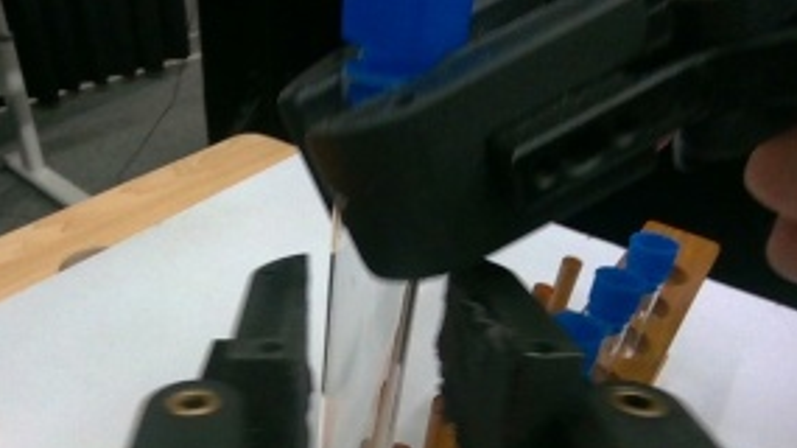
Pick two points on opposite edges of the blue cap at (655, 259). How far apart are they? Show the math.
True size ≈ 1.6 cm
Opposite edges: (630, 246), (672, 268)
Apparent size = √((672 - 630)² + (268 - 246)²) = 47 px
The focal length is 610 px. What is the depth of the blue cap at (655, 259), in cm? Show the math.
Depth = focal length × true size / apparent size = 610 × 1.6 / 47 = 20.8 cm
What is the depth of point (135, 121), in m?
2.100
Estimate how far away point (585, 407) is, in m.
0.073
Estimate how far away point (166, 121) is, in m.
2.113
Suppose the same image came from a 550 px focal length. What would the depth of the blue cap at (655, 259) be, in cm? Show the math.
Depth = focal length × true size / apparent size = 550 × 1.6 / 47 = 18.7 cm
